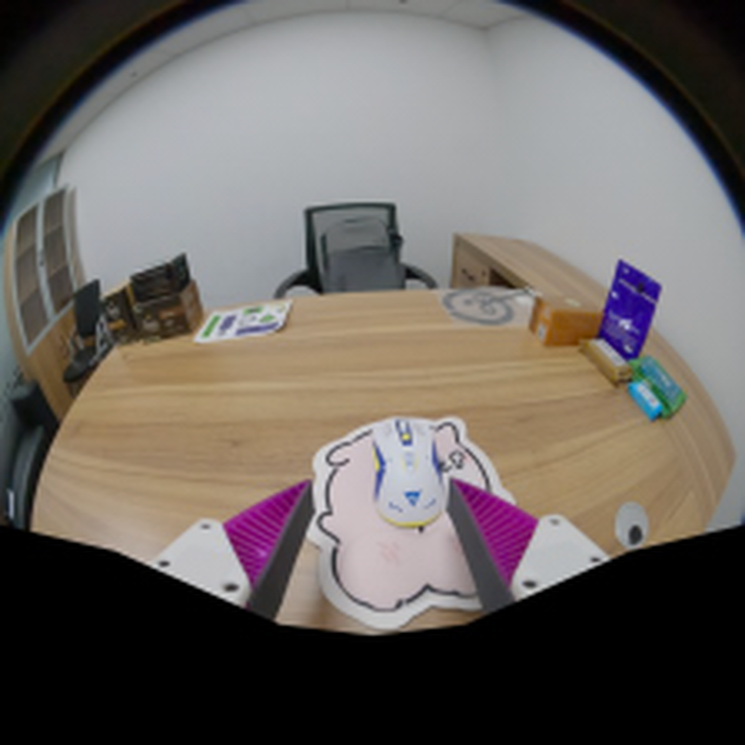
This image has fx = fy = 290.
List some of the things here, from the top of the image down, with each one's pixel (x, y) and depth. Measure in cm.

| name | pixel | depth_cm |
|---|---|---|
| black mesh office chair | [350, 247] | 114.1 |
| wooden cabinet | [470, 264] | 117.2 |
| brown cardboard box | [181, 314] | 51.0 |
| brown small box | [557, 320] | 44.7 |
| colorful paper sheet | [251, 320] | 56.7 |
| brown small box | [600, 354] | 41.5 |
| white computer mouse | [410, 487] | 23.6 |

